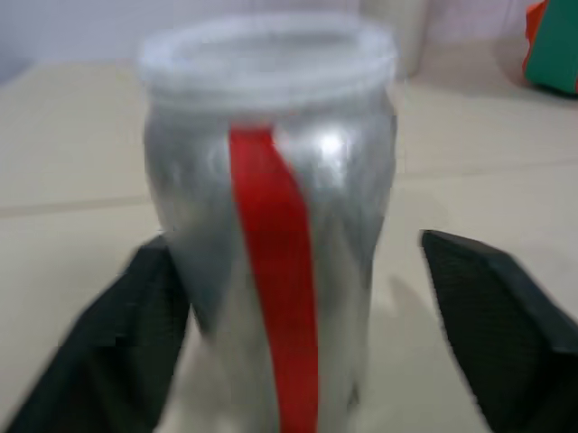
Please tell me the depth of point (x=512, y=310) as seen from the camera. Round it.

6 centimetres.

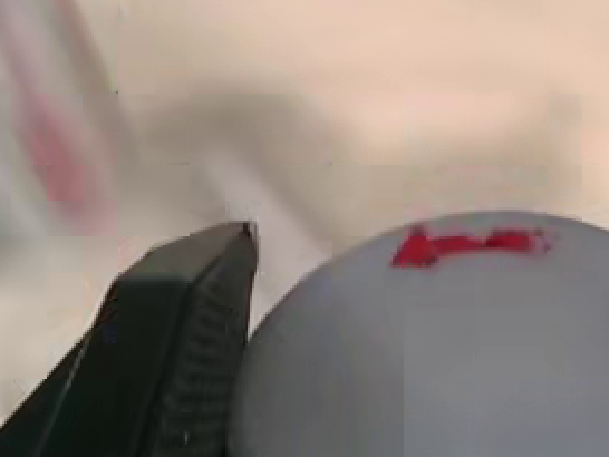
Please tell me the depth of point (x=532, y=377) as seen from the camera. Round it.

8 centimetres.

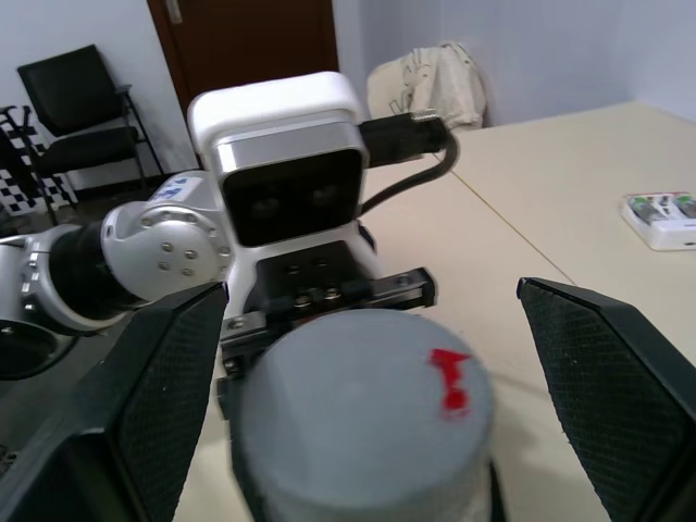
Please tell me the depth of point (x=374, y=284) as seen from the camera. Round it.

14 centimetres.

